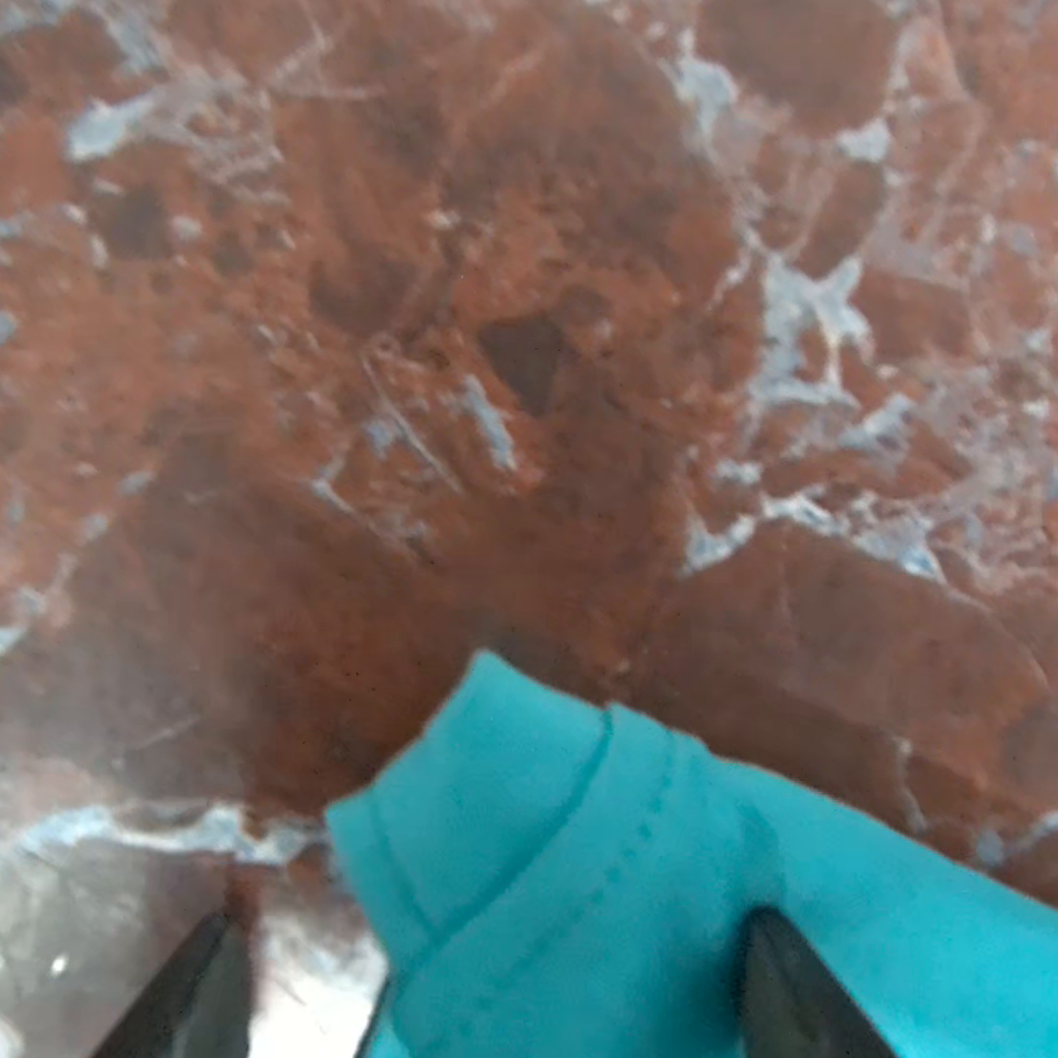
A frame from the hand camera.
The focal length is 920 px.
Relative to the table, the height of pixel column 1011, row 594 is 0 mm.
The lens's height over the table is 92 mm.
